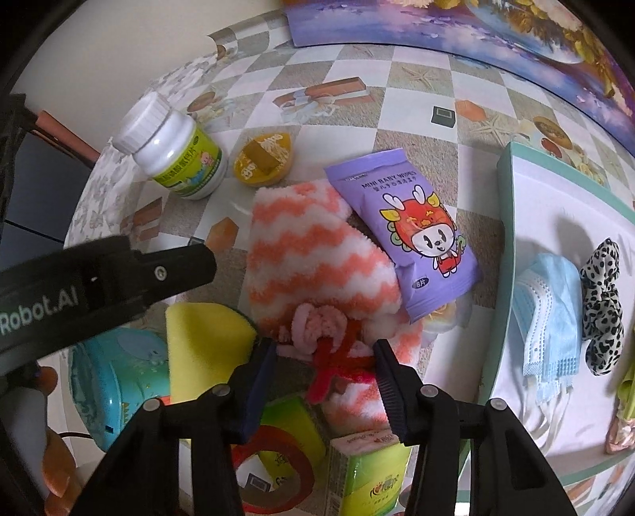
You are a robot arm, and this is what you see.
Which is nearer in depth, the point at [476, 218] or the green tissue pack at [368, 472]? green tissue pack at [368, 472]
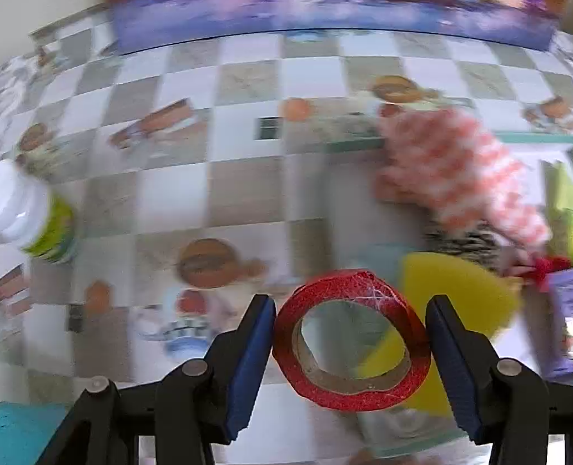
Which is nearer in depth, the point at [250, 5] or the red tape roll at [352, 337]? red tape roll at [352, 337]
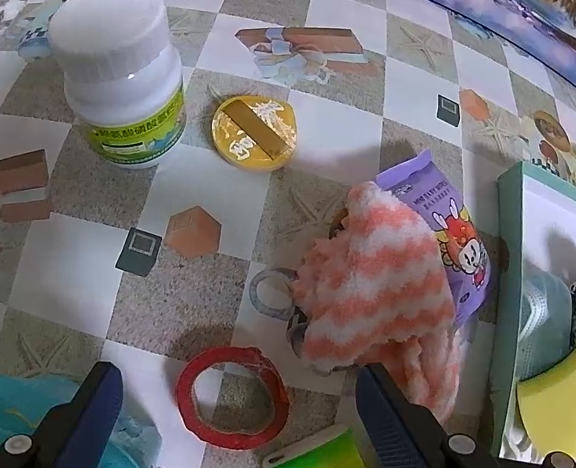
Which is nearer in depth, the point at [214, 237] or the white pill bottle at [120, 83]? white pill bottle at [120, 83]
